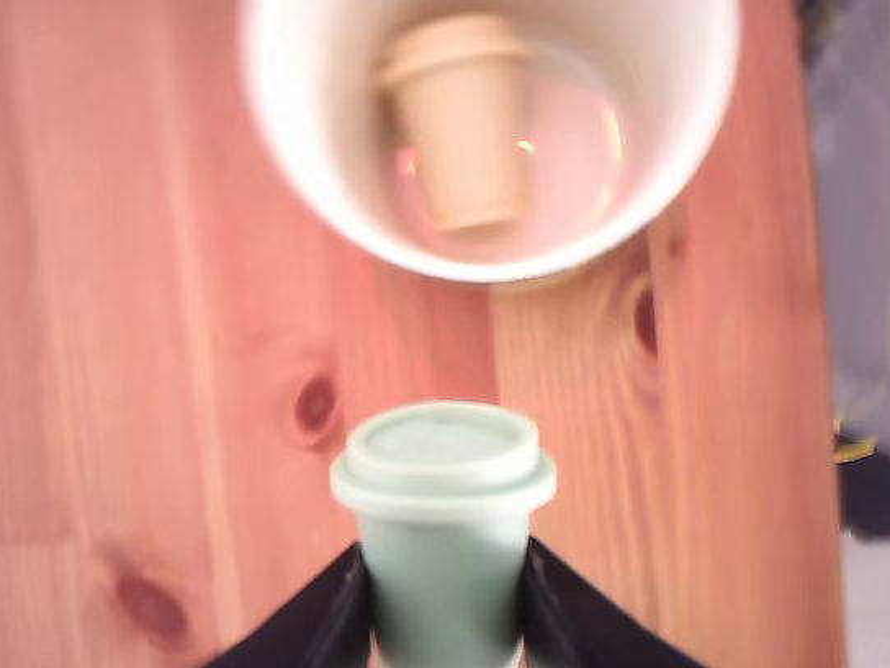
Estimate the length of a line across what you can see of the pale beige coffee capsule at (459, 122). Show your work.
Actual size ≈ 3.0 cm
Endpoints: (400, 122), (524, 122)
Size in pixels = 524 - 400 = 124 px
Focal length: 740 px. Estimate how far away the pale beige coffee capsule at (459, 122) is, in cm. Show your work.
Distance = focal length * actual size / size in pixels = 740 * 3.0 / 124 = 17.9 cm
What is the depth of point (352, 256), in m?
0.217
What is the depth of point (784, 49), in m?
0.192
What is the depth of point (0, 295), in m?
0.238
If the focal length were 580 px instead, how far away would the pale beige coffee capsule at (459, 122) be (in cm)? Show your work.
Distance = focal length * actual size / size in pixels = 580 * 3.0 / 124 = 14.0 cm
